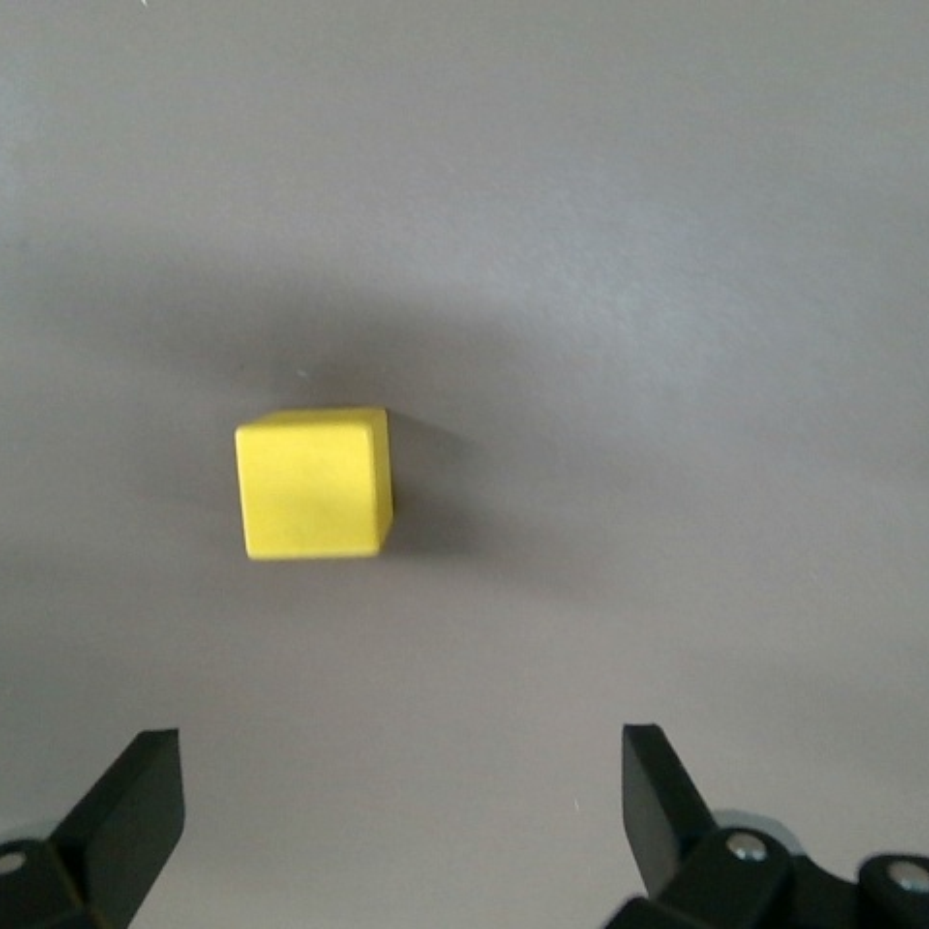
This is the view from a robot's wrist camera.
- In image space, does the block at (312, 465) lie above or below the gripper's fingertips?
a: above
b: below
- a
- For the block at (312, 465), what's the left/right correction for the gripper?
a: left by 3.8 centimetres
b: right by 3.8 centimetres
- a
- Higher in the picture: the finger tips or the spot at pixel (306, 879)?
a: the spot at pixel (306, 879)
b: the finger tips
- b
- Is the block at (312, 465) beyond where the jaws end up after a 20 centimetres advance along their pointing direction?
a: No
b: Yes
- a
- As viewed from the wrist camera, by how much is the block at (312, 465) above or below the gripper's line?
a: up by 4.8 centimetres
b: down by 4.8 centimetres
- a
